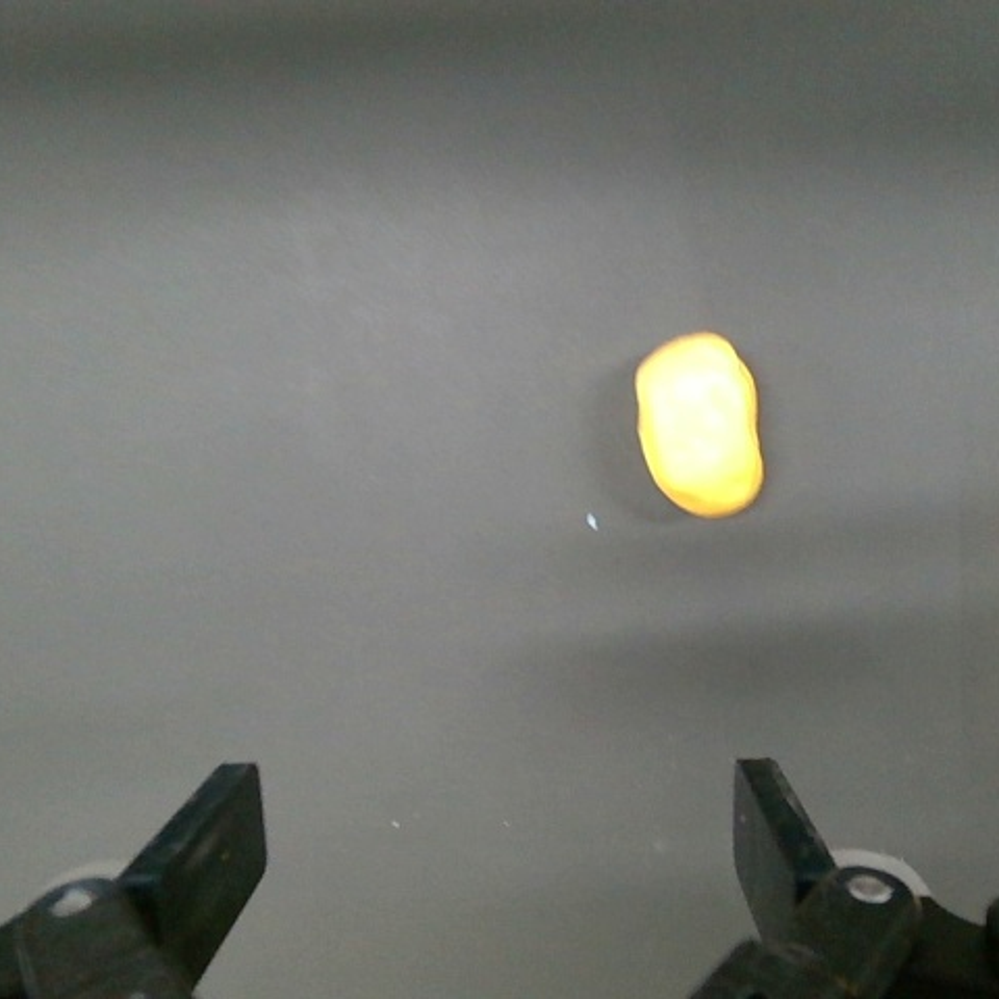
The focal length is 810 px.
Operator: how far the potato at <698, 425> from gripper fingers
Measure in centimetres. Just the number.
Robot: 27.1
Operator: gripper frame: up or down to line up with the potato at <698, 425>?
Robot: up
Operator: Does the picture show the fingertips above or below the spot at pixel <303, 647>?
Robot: below
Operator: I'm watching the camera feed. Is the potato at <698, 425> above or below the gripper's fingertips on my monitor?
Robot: above
